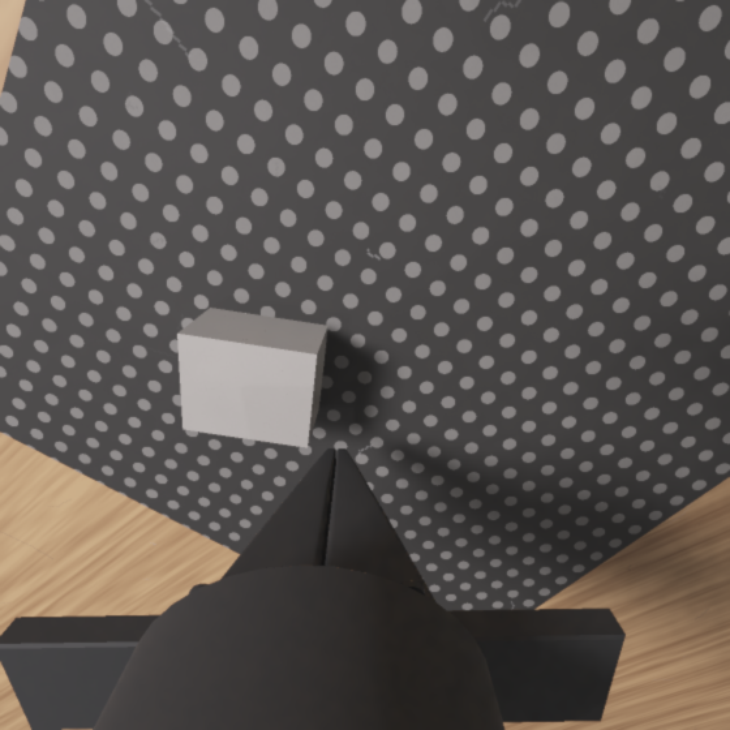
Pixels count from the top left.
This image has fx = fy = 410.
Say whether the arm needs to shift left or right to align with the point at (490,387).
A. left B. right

B

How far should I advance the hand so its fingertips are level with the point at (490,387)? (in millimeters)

17 mm

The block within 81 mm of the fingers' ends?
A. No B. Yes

B

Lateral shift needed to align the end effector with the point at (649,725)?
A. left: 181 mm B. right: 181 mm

B

